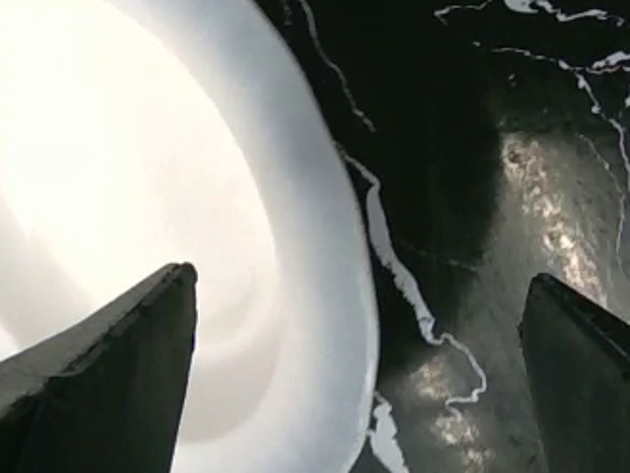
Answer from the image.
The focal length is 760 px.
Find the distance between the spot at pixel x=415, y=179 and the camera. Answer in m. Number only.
0.196

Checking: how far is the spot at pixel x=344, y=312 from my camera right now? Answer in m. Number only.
0.172

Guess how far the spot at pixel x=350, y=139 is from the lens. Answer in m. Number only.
0.201

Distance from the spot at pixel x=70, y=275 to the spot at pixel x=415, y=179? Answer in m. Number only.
0.131

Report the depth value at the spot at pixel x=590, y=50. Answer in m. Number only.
0.157

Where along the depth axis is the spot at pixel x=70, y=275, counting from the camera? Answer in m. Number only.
0.262

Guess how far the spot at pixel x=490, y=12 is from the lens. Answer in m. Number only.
0.166

